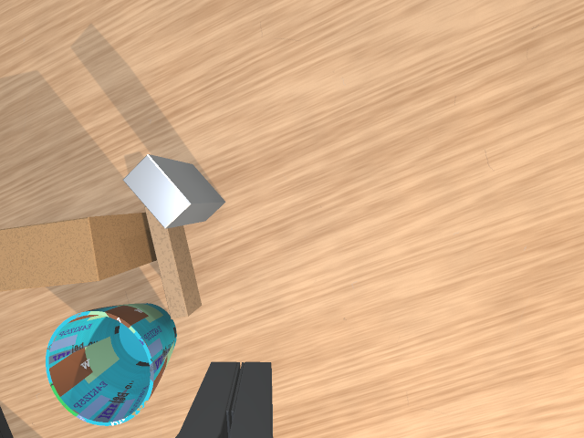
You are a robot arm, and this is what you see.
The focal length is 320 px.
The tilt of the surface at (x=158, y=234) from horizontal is 0°.
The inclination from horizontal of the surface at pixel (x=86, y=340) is 76°.
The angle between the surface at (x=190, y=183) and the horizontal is 90°.
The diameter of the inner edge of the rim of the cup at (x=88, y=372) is 0.089 m.
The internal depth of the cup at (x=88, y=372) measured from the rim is 0.065 m.
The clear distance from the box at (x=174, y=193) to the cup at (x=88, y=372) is 0.083 m.
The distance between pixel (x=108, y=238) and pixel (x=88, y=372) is 0.135 m.
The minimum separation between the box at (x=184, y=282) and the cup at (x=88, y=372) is 0.010 m.
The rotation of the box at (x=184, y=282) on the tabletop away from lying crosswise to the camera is 78°.
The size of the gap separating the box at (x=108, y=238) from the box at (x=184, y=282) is 0.013 m.
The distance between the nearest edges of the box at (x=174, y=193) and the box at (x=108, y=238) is 0.036 m.
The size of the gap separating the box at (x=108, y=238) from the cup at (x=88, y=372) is 0.025 m.
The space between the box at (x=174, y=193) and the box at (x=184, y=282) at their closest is 0.008 m.
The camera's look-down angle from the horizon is 81°.
